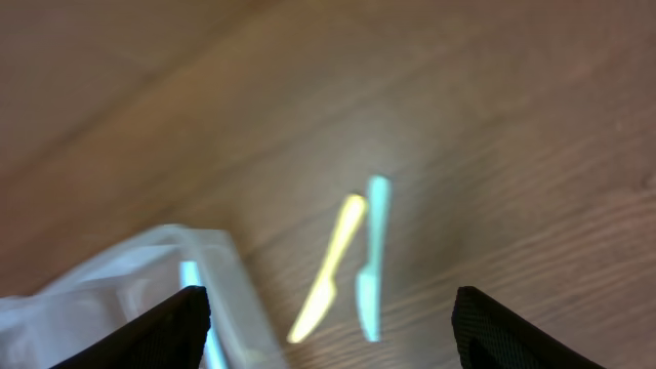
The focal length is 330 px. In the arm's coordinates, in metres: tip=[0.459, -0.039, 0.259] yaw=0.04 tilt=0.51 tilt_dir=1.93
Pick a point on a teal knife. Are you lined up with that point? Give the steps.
Teal knife: pixel (373, 255)
Where the gripper would land: (369, 229)
Offset right in the image ≈ 0.005 m
Offset up in the image ≈ -0.027 m
Image right, in the arm's axes = (cos(yaw), sin(yaw)) = (cos(0.04), sin(0.04)) = (0.999, 0.040)
Image up, in the arm's axes = (-sin(yaw), cos(yaw)) = (-0.040, 0.999)
Move = offset right * image right + offset up * image up = 0.005 * (0.999, 0.040) + (-0.027) * (-0.040, 0.999) = (0.006, -0.027) m
Goal = tip + move = (0.459, -0.039) + (0.006, -0.027) = (0.465, -0.066) m
Length of the move = sqrt(0.006^2 + (-0.027)^2) = 0.028 m
Lined up (within 0.02 m)? 0.028 >= 0.02, so no
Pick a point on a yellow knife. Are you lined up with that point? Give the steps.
Yellow knife: pixel (330, 269)
Where the gripper would land: (369, 229)
Offset right in the image ≈ -0.042 m
Offset up in the image ≈ -0.043 m
Image right, in the arm's axes = (cos(yaw), sin(yaw)) = (cos(0.04), sin(0.04)) = (0.999, 0.040)
Image up, in the arm's axes = (-sin(yaw), cos(yaw)) = (-0.040, 0.999)
Move = offset right * image right + offset up * image up = -0.042 * (0.999, 0.040) + (-0.043) * (-0.040, 0.999) = (-0.040, -0.045) m
Goal = tip + move = (0.459, -0.039) + (-0.040, -0.045) = (0.419, -0.084) m
Length of the move = sqrt((-0.040)^2 + (-0.045)^2) = 0.060 m
Lined up (within 0.02 m)? 0.060 >= 0.02, so no
